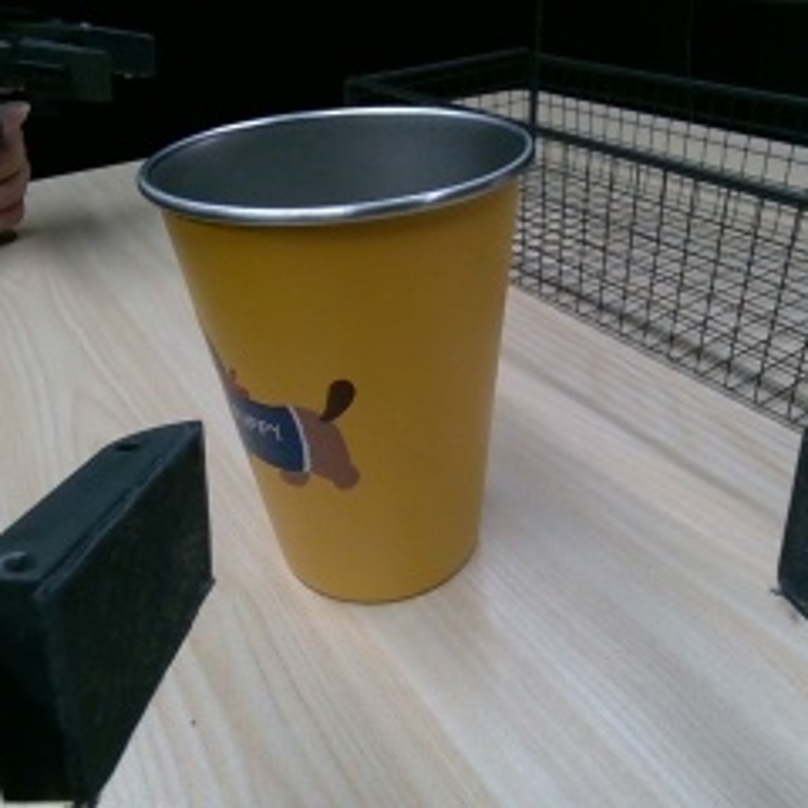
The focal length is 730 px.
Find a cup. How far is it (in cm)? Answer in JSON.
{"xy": [341, 338], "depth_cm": 14.3}
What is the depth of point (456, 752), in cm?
16.1
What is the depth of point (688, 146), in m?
0.556
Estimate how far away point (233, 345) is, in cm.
15.2
